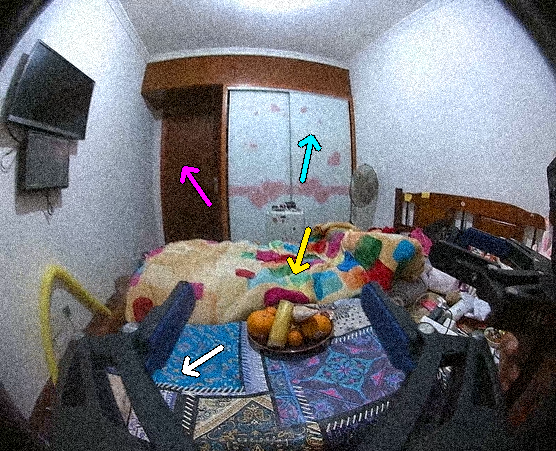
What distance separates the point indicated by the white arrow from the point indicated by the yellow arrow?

approximately 2.1 feet

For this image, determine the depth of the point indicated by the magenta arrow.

approximately 8.5 feet

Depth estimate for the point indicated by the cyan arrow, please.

approximately 7.5 feet

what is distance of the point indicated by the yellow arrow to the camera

approximately 2.9 feet

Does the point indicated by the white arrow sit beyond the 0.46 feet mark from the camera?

yes

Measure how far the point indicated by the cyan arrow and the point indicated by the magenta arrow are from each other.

approximately 5.5 feet

